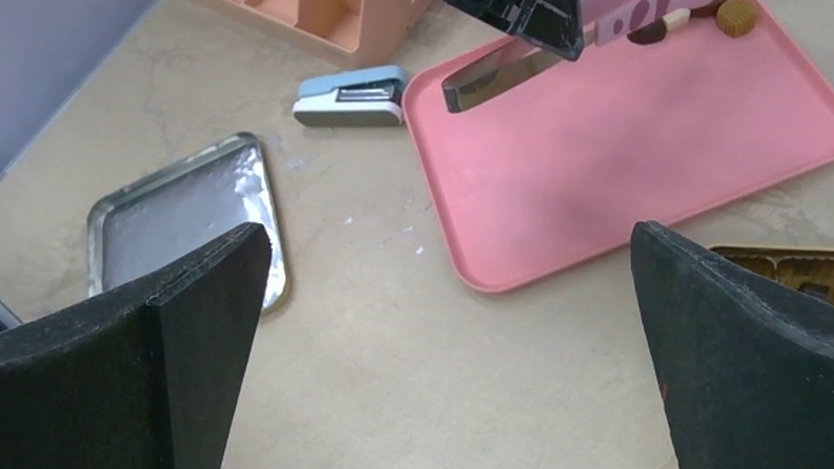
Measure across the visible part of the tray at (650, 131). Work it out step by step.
Physical size ≈ 30.9 cm
Edges: (431, 194), (799, 49)
Size in the image = √((799 − 431)² + (194 − 49)²) = 396 px
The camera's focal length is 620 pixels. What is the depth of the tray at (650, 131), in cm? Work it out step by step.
Depth = focal length × physical size / size in the image = 620 × 30.9 / 396 = 48.4 cm
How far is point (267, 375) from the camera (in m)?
0.473
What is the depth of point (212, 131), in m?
0.612
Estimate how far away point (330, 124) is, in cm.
56.6
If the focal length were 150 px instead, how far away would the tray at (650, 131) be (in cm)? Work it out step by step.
Depth = focal length × physical size / size in the image = 150 × 30.9 / 396 = 11.7 cm
